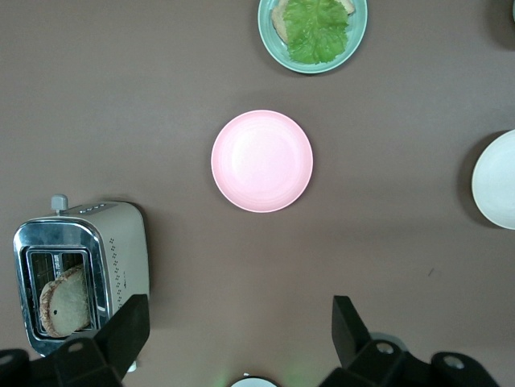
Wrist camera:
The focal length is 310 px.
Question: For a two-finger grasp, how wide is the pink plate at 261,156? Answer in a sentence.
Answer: Edge to edge, the pink plate at 261,156 spans 0.199 meters.

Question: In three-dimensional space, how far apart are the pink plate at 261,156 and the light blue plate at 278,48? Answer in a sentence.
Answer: The Euclidean distance from the pink plate at 261,156 to the light blue plate at 278,48 measures 0.206 meters.

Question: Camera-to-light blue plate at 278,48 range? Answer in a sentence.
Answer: The estimated depth of the light blue plate at 278,48 from the camera is 0.588 meters.

